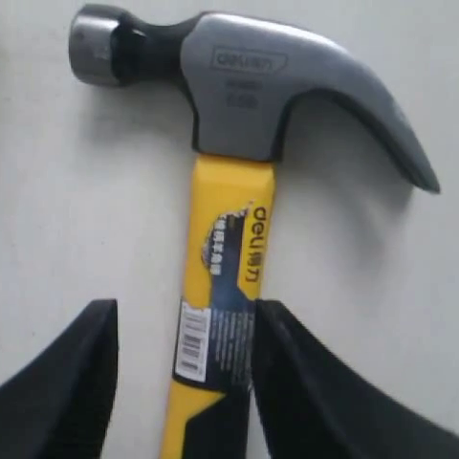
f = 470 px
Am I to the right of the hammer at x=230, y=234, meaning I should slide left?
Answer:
No
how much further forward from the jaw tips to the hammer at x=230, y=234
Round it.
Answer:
2 cm
